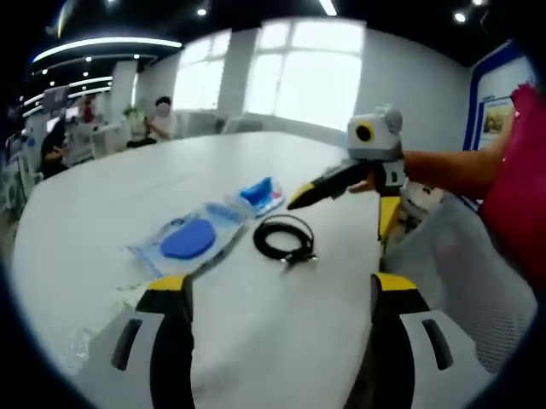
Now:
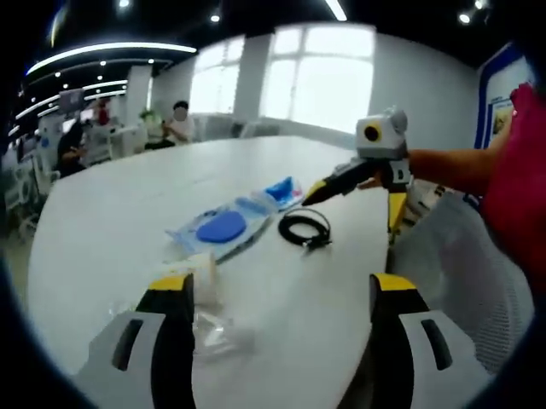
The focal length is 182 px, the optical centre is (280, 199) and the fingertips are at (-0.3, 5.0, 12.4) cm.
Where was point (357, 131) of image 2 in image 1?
[348, 130]
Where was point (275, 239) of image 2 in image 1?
[249, 251]
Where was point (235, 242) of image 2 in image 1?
[202, 258]
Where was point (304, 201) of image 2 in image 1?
[289, 205]
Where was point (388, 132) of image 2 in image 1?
[382, 132]
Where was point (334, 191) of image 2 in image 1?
[323, 194]
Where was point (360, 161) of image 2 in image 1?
[351, 162]
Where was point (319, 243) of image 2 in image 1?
[301, 257]
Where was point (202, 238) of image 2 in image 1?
[166, 253]
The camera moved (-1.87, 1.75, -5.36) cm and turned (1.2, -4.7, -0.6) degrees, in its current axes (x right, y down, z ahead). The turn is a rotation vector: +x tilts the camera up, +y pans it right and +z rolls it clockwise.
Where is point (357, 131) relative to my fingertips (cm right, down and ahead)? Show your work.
Same point in image 1: (348, 130)
Lens distortion: too large to triangulate
Depth by eye ≈ 24.7 cm
Right of the camera ≈ 11.8 cm
Down from the camera ≈ -10.5 cm
Offset = (right, down, depth) − fingertips = (11.8, -10.5, 24.7) − (-0.3, 5.0, 12.4) = (12.1, -15.5, 12.3) cm
Between the fingers? no
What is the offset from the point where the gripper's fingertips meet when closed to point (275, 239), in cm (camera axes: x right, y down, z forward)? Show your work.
Same point in image 1: (249, 251)
Lens distortion: too large to triangulate
Depth by eye ≈ 34.8 cm
Right of the camera = (x − centre x) × depth / focal length = (275 − 280) × 34.8 / 182 = -1.0 cm
Down from the camera = (y − centre y) × depth / focal length = (239 − 199) × 34.8 / 182 = 7.6 cm
Offset = (right, down, depth) − fingertips = (-1.0, 7.6, 34.8) − (-0.3, 5.0, 12.4) = (-0.7, 2.6, 22.4) cm
Between the fingers? no
